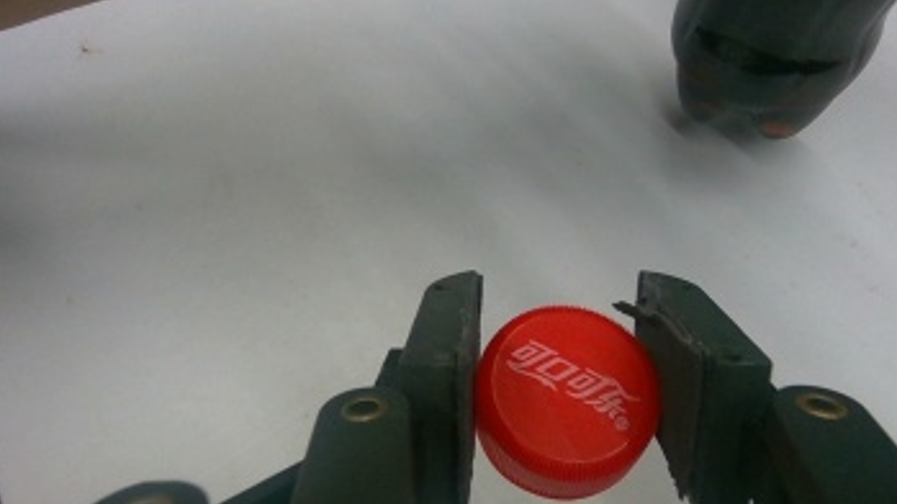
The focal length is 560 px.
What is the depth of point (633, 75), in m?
0.231
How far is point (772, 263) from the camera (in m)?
0.188
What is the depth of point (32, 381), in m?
0.181
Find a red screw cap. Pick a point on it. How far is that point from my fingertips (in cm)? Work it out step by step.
Where the fingertips would meet: pixel (552, 317), depth ≈ 11.2 cm
Red screw cap: pixel (564, 399), depth ≈ 8.5 cm
Forward = object depth - fingertip depth = 8.5 - 11.2 = -2.7 cm
Right of the fingertips ≈ 0.0 cm
Down from the fingertips ≈ 1.1 cm
Straight-line distance = √(forward² + right² + down²) = √((-2.7)² + 0.0² + 1.1²) = 2.9 cm
